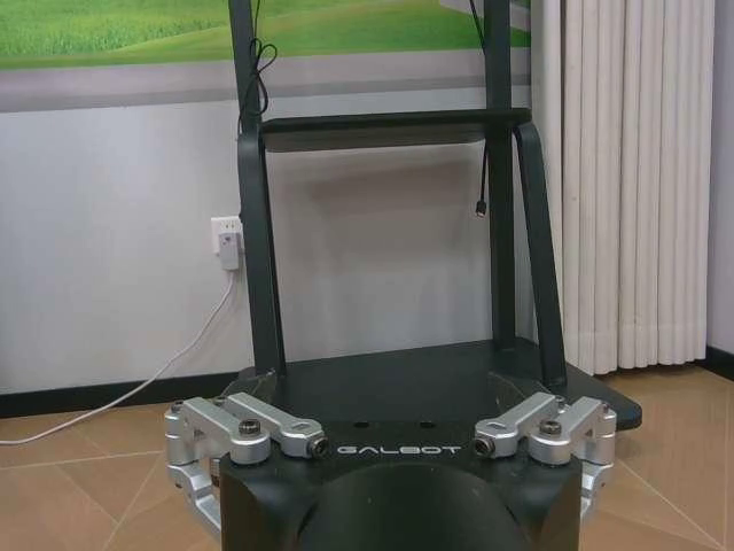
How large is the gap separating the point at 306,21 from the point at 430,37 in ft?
0.925

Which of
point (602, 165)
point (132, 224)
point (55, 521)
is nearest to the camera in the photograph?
point (55, 521)

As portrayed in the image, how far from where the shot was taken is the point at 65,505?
725 mm

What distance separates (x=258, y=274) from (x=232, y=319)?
1.156 feet

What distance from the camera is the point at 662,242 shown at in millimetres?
992

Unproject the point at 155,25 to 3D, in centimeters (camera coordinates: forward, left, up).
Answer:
(96.1, 44.4, 54.8)

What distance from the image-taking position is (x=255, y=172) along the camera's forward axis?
776 mm

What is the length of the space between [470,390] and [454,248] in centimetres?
38.6

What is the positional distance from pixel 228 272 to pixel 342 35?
60.0 cm

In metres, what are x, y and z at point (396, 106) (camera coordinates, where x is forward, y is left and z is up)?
(1.039, -0.082, 0.403)

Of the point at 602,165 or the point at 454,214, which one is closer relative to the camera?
the point at 602,165

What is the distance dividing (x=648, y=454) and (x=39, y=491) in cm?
104.5

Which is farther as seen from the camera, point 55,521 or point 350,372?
point 350,372

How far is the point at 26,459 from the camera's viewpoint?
0.875m

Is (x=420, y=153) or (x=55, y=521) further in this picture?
(x=420, y=153)

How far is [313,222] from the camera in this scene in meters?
1.062

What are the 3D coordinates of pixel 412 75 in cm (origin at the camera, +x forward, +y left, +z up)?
(103.1, -11.8, 47.2)

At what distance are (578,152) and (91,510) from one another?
112.0 cm

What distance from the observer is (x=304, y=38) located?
995 millimetres

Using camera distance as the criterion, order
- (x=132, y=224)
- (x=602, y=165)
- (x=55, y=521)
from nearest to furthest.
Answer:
(x=55, y=521) → (x=602, y=165) → (x=132, y=224)

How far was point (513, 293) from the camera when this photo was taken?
1.015m

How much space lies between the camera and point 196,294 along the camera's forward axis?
106.4 centimetres

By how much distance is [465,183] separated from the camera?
1.083 m
